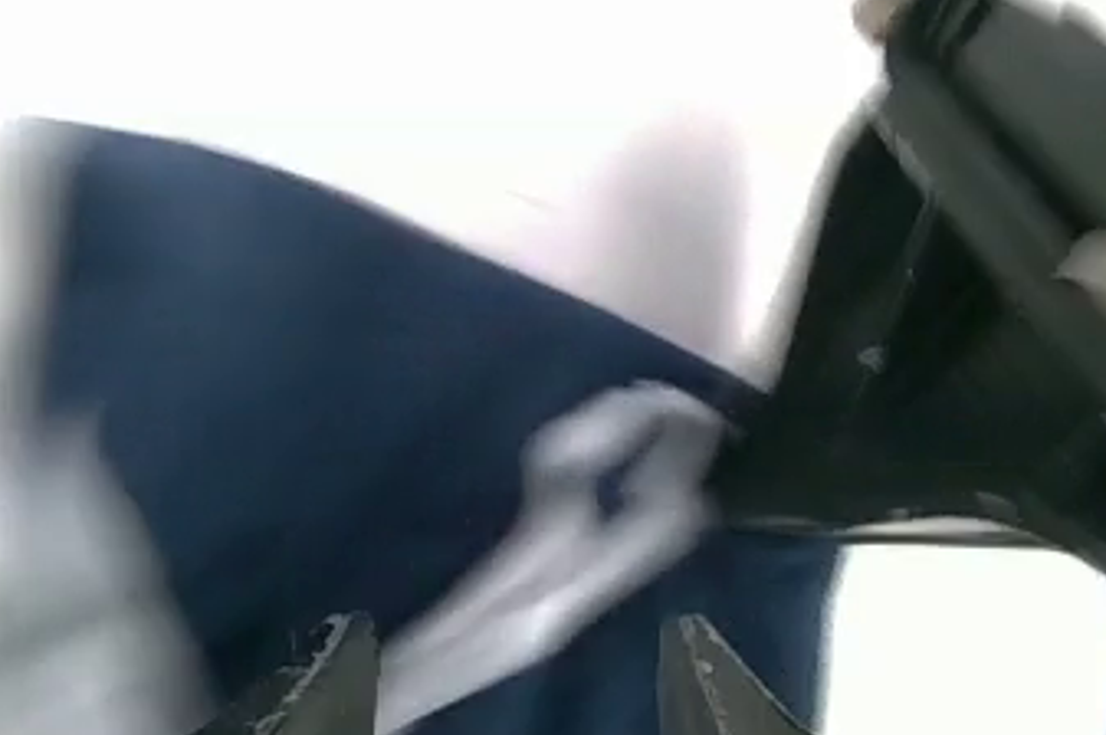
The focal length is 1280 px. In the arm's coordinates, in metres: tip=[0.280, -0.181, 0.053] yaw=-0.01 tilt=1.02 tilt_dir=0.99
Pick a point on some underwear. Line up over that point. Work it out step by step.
Underwear: pixel (310, 447)
Where the gripper would land: (321, 585)
Offset right in the picture ≈ -0.002 m
Offset up in the picture ≈ 0.020 m
Picture right, in the arm's axes = (cos(yaw), sin(yaw)) = (cos(-0.01), sin(-0.01)) = (1.000, -0.010)
Picture up, in the arm's axes = (-sin(yaw), cos(yaw)) = (0.010, 1.000)
Move = offset right × picture right + offset up × picture up = -0.002 × (1.000, -0.010) + 0.020 × (0.010, 1.000) = (-0.002, 0.020) m
Goal = tip + move = (0.280, -0.181) + (-0.002, 0.020) = (0.278, -0.161) m
Length of the move = √((-0.002)² + 0.020²) = 0.02010 m
Already lined up (within 0.02 m)? 0.02010 ≥ 0.02, so no
